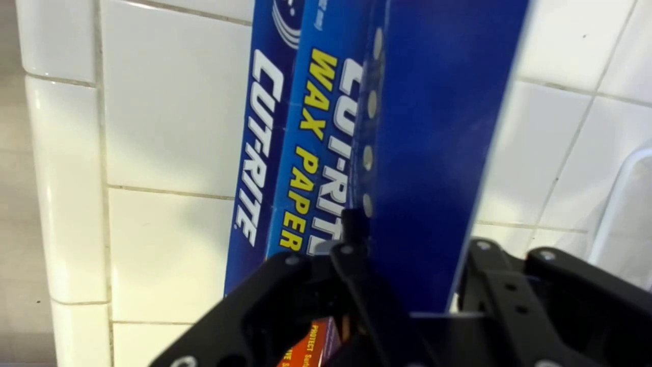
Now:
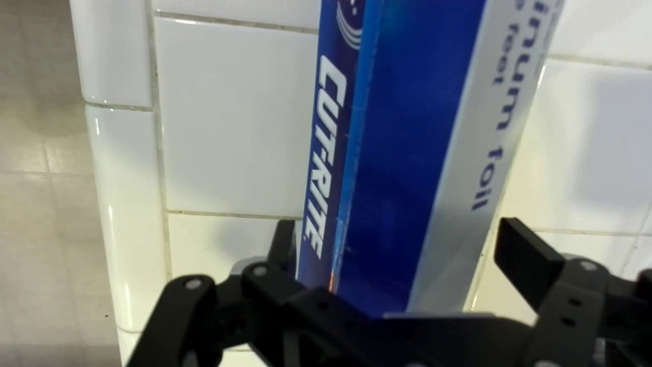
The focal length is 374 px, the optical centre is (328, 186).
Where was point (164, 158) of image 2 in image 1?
[106, 134]
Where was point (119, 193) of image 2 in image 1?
[58, 165]
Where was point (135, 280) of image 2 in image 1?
[72, 252]
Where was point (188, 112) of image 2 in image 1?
[132, 91]
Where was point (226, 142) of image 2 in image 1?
[169, 123]
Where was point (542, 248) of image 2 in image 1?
on the gripper
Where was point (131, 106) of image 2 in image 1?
[74, 81]
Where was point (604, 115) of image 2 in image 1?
[509, 121]
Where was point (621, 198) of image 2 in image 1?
[522, 194]
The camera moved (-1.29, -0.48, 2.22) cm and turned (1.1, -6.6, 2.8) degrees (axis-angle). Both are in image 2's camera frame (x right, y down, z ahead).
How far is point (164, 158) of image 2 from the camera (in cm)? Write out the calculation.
In image 1: (106, 134)
Lens distortion: small
Without the rotation = (106, 134) rotated by (-1.1, 6.6, -2.8) degrees = (159, 153)
Disparity in x = 159 - 164 = -5 px, too small to triangulate
Estimated depth: about 21.7 cm
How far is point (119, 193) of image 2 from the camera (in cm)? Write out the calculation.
In image 1: (58, 165)
Lens distortion: small
Without the rotation = (58, 165) rotated by (-1.1, 6.6, -2.8) degrees = (118, 185)
Disparity in y = 185 - 193 = -8 px, too small to triangulate
Estimated depth: about 22.3 cm
